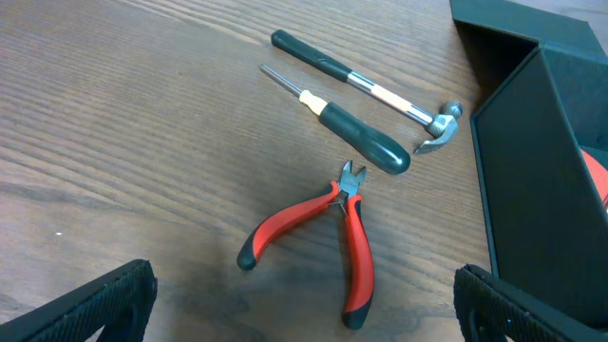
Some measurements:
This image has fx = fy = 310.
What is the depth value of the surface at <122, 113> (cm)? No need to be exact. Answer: 22 centimeters
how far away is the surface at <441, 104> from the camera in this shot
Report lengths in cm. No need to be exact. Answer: 28 centimeters
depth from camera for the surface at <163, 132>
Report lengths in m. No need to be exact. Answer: 0.22 meters
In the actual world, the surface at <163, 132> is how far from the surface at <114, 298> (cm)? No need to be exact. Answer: 16 centimeters
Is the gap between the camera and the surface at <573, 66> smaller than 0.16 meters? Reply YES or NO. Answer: NO
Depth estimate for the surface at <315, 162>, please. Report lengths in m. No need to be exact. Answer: 0.23 meters
